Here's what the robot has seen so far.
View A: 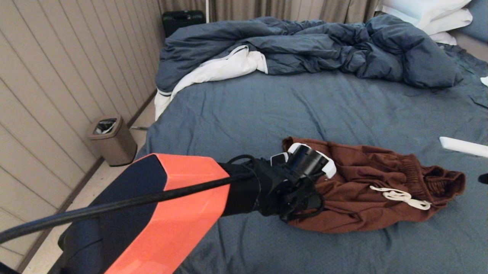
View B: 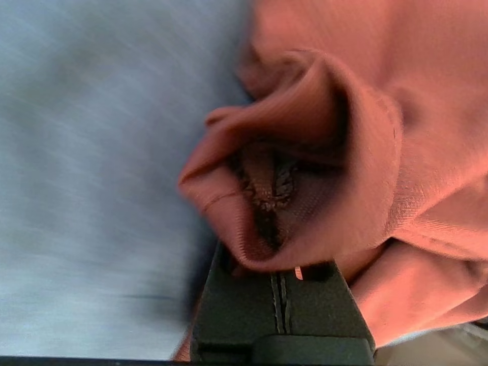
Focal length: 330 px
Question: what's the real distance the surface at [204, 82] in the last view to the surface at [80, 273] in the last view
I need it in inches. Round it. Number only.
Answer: 4

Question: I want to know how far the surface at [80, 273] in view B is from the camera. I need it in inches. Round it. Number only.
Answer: 5

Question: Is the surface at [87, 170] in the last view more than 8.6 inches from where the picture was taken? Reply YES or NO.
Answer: NO

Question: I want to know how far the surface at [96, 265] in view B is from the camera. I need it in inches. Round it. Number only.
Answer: 5

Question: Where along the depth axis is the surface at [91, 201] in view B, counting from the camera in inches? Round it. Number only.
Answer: 5

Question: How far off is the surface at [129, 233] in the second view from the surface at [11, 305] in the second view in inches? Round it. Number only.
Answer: 2

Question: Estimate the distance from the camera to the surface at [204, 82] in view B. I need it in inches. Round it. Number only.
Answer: 5

